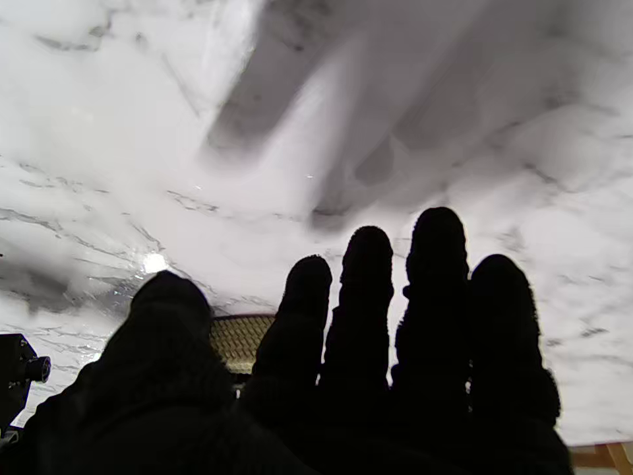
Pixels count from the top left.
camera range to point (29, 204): 18.3 cm
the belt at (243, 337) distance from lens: 24.8 cm
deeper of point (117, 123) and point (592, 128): Point (117, 123)
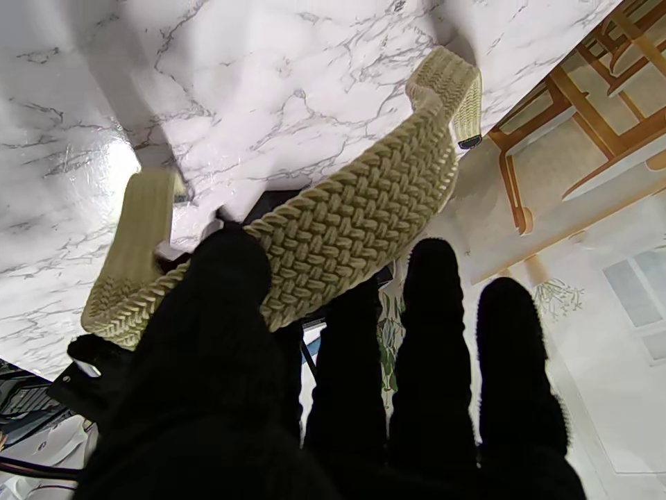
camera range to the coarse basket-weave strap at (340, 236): 12.0 cm
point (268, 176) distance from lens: 43.1 cm
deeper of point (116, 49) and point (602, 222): Point (602, 222)
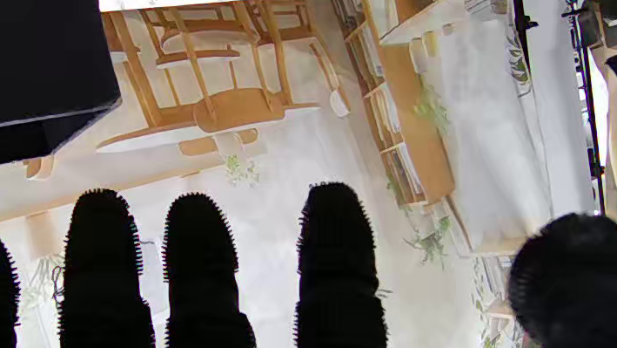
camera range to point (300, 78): 83.9 cm
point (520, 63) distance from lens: 134.2 cm
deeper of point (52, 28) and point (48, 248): Point (48, 248)
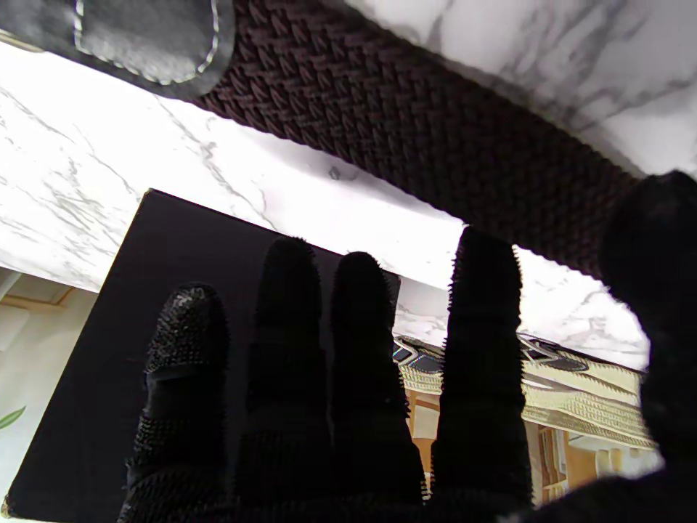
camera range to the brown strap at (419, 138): 10.1 cm
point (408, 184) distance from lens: 11.1 cm
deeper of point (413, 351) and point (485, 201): Point (413, 351)
